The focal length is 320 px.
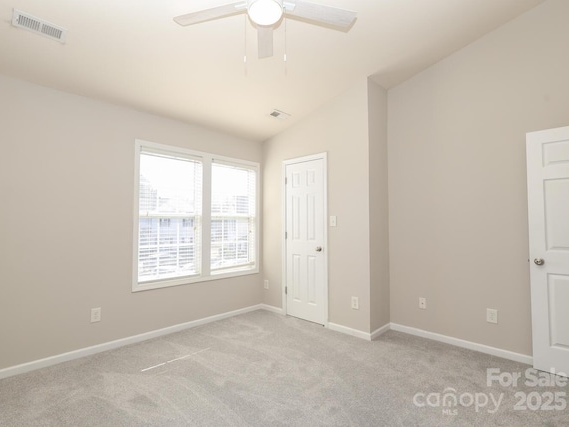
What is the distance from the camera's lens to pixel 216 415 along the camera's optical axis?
208 centimetres

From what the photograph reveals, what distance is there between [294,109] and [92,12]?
2.31 m

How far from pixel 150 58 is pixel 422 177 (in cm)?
299

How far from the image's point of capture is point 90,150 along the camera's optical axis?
3.01 meters

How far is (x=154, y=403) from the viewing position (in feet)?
7.20

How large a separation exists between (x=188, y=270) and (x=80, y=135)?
1.85 m

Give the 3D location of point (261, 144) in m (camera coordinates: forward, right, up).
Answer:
(4.70, -0.35, 1.02)

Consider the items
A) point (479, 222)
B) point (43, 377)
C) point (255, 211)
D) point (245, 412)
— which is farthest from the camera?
point (255, 211)

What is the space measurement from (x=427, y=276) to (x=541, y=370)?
1.18 meters

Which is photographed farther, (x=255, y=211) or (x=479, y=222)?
(x=255, y=211)

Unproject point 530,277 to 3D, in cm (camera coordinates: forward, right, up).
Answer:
(288, 214, -56)

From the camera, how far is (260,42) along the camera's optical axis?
2.07 m

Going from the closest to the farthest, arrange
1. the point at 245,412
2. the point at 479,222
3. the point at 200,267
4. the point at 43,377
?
the point at 245,412
the point at 43,377
the point at 479,222
the point at 200,267

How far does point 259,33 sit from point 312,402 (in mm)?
2495

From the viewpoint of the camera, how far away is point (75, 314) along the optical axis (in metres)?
2.88

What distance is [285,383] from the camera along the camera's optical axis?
2491 millimetres

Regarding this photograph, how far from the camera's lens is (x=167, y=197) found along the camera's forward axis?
3618mm

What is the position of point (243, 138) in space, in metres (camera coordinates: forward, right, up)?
(4.45, -0.58, 1.05)

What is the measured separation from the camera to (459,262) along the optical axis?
3.37 metres

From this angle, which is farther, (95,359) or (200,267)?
(200,267)

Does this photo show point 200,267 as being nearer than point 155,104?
No

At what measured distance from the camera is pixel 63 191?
9.27 ft

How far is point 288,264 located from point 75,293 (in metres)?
2.46
